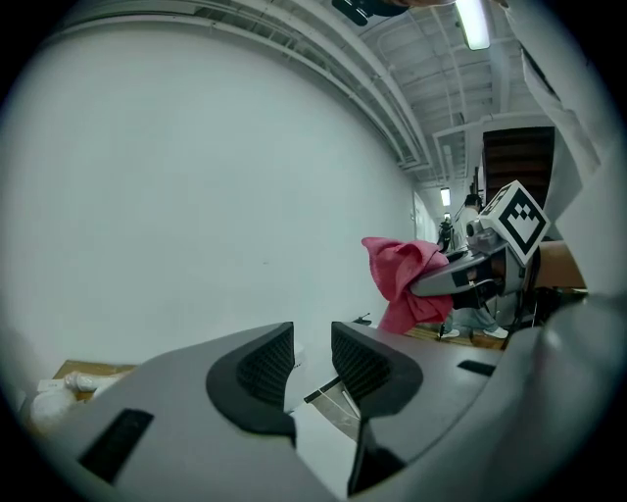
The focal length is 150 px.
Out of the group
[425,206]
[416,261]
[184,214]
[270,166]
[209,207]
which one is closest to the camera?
[416,261]

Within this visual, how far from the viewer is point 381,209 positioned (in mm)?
1410

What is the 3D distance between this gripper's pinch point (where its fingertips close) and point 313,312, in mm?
786

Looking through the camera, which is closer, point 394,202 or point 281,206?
point 281,206

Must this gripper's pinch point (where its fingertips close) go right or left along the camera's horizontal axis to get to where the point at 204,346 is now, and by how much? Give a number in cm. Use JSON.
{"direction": "left", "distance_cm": 6.4}

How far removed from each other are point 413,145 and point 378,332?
2.293m

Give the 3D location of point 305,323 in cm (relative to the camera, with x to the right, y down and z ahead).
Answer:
(-4.5, 41.4, 79.7)

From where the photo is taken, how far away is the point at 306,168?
80.5cm

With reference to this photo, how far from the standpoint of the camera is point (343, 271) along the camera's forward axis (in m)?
1.006

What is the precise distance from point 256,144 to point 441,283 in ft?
2.791

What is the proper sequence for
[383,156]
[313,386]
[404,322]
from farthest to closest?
1. [383,156]
2. [313,386]
3. [404,322]

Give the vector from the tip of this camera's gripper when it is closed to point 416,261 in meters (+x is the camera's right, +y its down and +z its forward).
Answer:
(0.125, -0.040, 0.057)

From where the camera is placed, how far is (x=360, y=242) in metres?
1.134

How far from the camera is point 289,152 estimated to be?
28.74 inches

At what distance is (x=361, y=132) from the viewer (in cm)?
123.6

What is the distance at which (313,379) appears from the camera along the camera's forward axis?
2.734 ft

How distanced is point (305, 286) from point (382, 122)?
181.4cm

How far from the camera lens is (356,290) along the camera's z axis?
1.107 m

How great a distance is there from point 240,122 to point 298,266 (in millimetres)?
799

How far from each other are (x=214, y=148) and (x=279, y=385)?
0.785 meters

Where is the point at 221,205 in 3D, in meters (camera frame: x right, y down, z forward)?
(-0.372, -0.186, 0.535)

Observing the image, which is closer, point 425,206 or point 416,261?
point 416,261

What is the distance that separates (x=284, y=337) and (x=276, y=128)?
95.8 centimetres

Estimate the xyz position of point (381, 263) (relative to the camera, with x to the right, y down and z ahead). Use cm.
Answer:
(9.9, 1.8, 20.3)

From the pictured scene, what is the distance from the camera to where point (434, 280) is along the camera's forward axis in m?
0.148

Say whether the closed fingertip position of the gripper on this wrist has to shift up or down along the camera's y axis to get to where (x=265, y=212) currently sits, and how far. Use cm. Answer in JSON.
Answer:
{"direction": "up", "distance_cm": 23.3}
